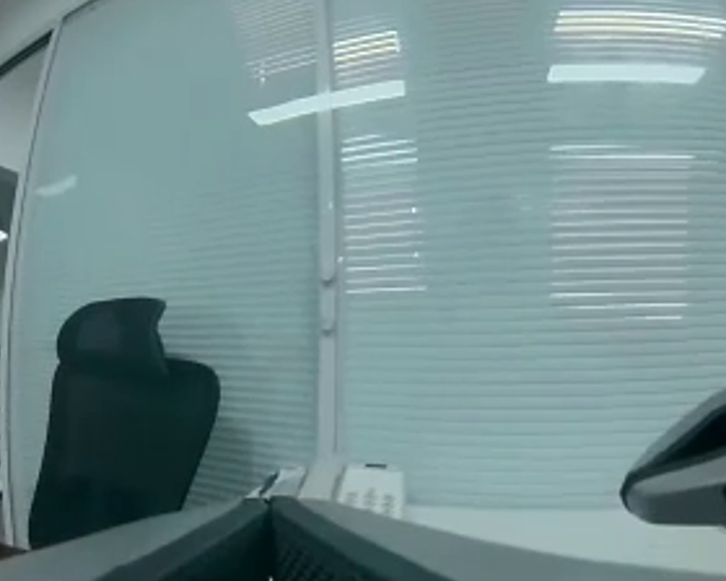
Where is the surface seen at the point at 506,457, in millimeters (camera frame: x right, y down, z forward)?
(273, 299, 685)

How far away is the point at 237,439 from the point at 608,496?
2.454 ft

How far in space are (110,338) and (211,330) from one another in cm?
22.7

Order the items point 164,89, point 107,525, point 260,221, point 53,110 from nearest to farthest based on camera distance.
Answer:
point 107,525, point 260,221, point 164,89, point 53,110

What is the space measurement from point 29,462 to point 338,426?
103.8 centimetres

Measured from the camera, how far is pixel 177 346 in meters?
0.846

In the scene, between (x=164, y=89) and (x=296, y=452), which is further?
(x=164, y=89)

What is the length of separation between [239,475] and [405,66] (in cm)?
99.1

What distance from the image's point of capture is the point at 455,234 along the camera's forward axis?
77.3 centimetres

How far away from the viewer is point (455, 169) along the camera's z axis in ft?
2.597

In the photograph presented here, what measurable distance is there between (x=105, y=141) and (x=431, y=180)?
96.7 centimetres

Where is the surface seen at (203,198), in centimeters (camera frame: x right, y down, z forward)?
(-38.1, -23.3, 89.2)

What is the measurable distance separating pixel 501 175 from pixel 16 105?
222.0cm

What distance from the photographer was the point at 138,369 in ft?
2.160

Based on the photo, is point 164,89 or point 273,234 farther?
point 164,89

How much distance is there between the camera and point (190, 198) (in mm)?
899

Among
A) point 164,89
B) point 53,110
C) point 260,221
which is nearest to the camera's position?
point 260,221

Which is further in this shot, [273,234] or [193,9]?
[193,9]

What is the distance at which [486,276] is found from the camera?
750 millimetres

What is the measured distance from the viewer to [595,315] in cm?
70.4

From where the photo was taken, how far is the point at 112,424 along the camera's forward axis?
0.666m

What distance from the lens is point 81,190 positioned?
3.246 feet

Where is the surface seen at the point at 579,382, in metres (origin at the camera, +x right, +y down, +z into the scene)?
(0.399, 0.160, 0.688)
